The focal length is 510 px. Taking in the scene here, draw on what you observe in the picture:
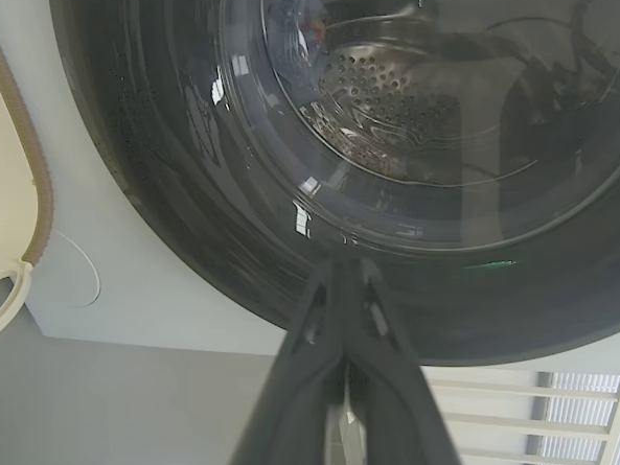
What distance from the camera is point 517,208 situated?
14.13 inches

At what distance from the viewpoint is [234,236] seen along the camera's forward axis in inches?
15.44

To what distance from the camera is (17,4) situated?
1.184ft

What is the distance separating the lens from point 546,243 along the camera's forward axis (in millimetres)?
358

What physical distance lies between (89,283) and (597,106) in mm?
464

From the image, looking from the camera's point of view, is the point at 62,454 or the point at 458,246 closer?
the point at 458,246

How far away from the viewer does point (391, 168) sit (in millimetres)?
382

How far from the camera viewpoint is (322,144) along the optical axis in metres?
0.383

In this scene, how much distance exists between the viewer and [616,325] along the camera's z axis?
0.359 meters

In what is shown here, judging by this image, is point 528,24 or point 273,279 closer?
point 528,24

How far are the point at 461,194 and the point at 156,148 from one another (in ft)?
0.721

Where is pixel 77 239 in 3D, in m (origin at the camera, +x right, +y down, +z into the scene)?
(-0.207, 0.006, 0.484)

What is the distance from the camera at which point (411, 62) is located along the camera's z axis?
1.103 feet

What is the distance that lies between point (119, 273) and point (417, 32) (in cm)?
34.4

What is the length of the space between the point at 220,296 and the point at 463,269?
0.223 metres

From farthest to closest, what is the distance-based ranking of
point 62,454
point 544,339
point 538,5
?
point 62,454
point 544,339
point 538,5

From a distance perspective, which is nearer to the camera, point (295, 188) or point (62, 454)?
point (295, 188)

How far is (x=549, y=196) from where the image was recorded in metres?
0.345

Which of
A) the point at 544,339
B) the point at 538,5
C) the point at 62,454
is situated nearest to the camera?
the point at 538,5

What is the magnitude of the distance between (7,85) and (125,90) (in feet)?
0.416

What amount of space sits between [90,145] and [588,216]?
14.91 inches

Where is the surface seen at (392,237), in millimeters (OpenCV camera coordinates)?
(65, 4, 397)

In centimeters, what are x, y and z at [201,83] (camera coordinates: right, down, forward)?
(-7.3, -10.1, 34.6)
